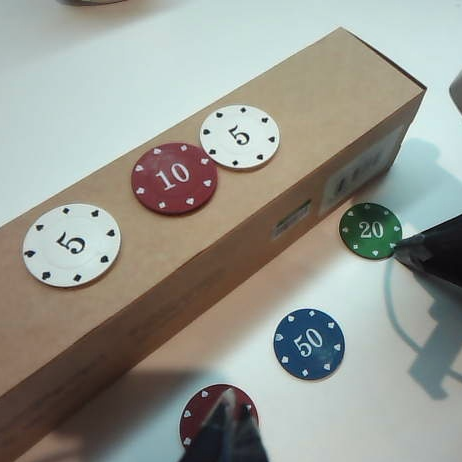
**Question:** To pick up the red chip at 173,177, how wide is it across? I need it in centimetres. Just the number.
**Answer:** 3.8

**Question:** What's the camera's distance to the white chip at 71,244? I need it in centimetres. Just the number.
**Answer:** 18.7

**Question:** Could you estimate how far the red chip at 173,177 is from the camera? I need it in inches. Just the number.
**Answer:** 8.1

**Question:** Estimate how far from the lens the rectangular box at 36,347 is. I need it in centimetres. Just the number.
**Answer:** 17.0

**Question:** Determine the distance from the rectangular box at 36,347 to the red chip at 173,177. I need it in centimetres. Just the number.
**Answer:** 8.8

